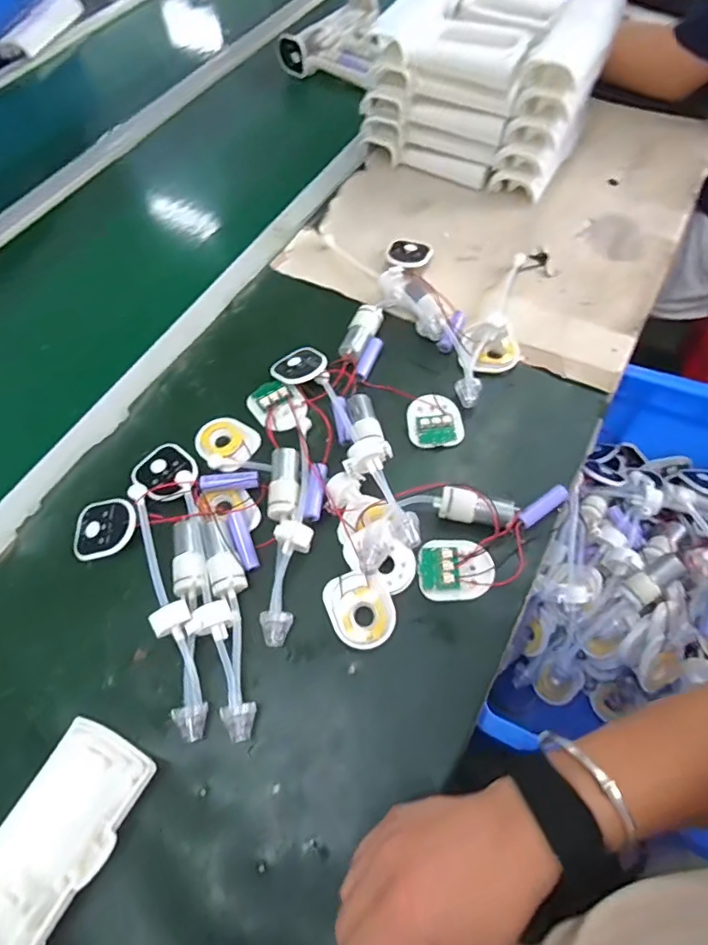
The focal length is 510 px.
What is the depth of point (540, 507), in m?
0.424
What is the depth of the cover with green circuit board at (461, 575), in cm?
40.7
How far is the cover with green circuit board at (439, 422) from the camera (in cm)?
48.1
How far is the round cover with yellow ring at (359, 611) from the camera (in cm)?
39.4
